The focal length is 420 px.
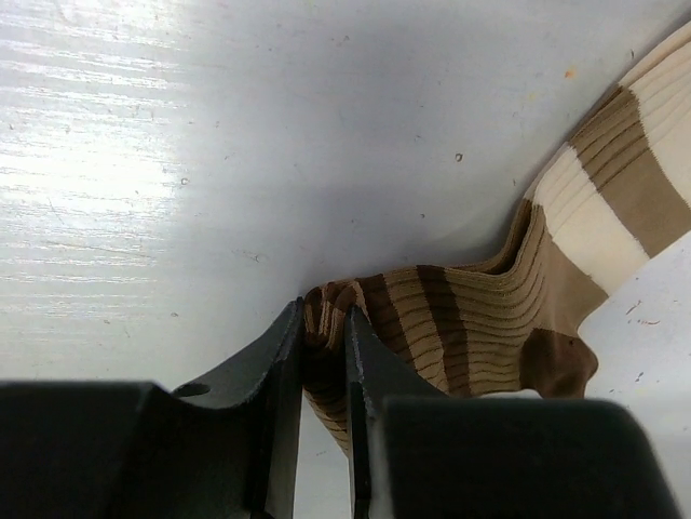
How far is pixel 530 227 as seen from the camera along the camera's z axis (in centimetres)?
15.3

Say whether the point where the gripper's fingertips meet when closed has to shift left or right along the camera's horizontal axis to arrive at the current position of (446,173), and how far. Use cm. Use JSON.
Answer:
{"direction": "right", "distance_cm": 4.1}

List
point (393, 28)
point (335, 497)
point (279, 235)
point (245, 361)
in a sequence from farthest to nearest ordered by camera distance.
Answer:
point (335, 497), point (279, 235), point (393, 28), point (245, 361)

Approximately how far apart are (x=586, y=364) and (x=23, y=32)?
21.6 centimetres

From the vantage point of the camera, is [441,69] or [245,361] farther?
[441,69]

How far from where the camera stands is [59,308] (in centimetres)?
13.9

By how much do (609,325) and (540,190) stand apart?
0.091 meters

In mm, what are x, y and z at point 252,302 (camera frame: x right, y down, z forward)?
(-33, 14, 152)

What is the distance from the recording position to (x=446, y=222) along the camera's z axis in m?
0.152

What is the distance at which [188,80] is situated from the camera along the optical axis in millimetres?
114

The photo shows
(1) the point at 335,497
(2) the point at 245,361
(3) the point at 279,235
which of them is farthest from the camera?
(1) the point at 335,497

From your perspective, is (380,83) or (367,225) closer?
(380,83)

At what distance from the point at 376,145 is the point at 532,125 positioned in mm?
54

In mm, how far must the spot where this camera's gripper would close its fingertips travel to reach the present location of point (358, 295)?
13

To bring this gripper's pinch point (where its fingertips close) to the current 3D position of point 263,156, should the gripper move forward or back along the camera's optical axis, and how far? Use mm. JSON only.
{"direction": "back", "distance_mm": 21}

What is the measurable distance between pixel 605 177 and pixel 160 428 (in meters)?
0.166

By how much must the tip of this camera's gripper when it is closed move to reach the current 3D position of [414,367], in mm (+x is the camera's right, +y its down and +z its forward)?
(33, 23, 16)

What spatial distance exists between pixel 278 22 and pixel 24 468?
0.114m

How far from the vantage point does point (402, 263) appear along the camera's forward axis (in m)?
0.157

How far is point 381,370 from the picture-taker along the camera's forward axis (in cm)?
8.6

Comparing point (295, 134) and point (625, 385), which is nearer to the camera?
point (295, 134)

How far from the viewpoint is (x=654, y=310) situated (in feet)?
0.650

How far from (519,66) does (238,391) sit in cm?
12.5

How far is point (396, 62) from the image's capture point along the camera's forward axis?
0.123m

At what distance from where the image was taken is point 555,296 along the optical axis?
171 mm

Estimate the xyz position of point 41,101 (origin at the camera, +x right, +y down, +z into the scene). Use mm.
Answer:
(-79, -42, 110)

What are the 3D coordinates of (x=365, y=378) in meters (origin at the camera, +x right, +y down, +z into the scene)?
(0.004, 0.022, 0.081)
